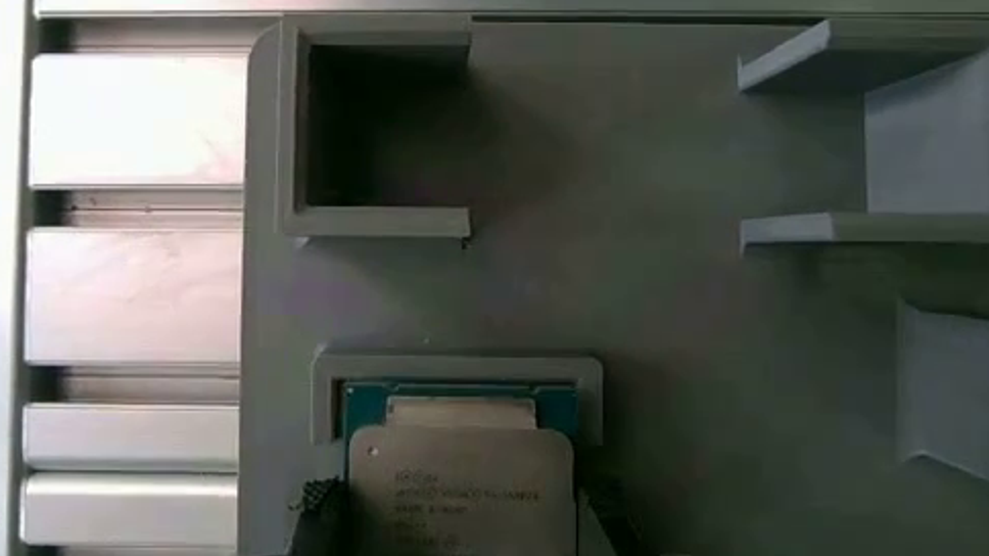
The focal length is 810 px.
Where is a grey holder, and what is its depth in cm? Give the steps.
Pixel: (934, 80)
Endpoints: (878, 20), (883, 241)
Size in pixels = √((883 - 878)² + (241 - 20)²) = 221 px
Physical size ≈ 3.8 cm
Distance from the camera = focal length · physical size / size in pixels = 810 · 3.8 / 221 = 13.9 cm
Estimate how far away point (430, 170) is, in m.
0.176
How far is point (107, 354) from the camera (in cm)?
18.2
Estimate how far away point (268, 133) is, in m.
0.178
